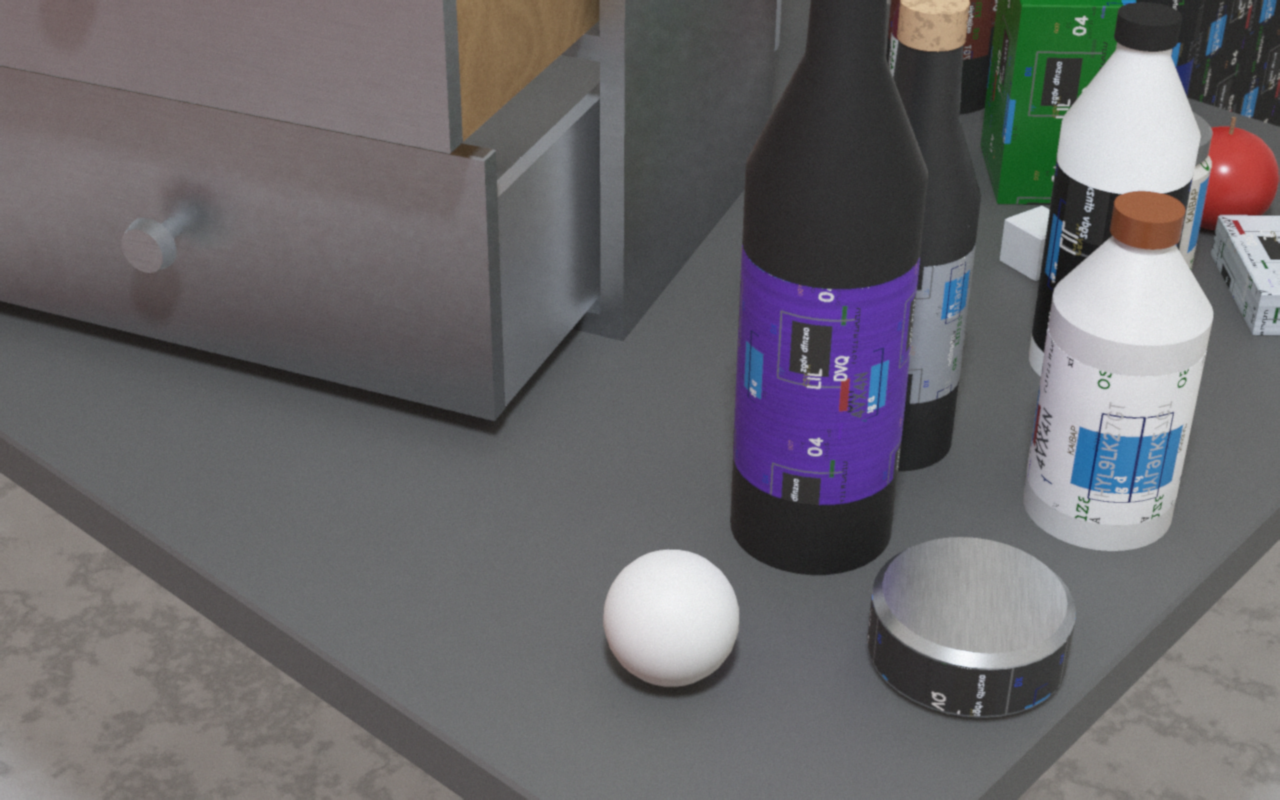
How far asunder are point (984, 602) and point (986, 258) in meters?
0.364

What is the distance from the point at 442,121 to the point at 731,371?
25.3 cm

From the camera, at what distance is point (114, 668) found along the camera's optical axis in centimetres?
194.0

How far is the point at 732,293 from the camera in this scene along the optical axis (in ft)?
3.524

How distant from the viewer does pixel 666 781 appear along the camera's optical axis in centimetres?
75.3

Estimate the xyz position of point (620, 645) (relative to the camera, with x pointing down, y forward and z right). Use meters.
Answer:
(0.100, 0.777, -0.008)

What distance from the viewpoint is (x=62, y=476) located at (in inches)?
36.36

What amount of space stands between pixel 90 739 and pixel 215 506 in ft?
3.434

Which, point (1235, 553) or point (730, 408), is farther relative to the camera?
point (730, 408)

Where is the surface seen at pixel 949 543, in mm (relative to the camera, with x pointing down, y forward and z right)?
(62, 826, 135)

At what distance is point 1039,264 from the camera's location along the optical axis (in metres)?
1.081

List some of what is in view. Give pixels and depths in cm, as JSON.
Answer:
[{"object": "ball", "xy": [671, 618], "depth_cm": 76.5}, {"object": "bottle", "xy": [1119, 384], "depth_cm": 83.1}]

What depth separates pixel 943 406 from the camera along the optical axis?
36.18 inches

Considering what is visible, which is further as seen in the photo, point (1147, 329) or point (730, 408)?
point (730, 408)

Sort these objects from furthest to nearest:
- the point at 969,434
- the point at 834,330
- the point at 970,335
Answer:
the point at 970,335, the point at 969,434, the point at 834,330

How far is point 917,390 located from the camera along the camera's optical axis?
90.5cm

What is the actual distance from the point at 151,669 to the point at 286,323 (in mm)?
1079

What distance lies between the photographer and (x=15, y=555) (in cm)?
209.3
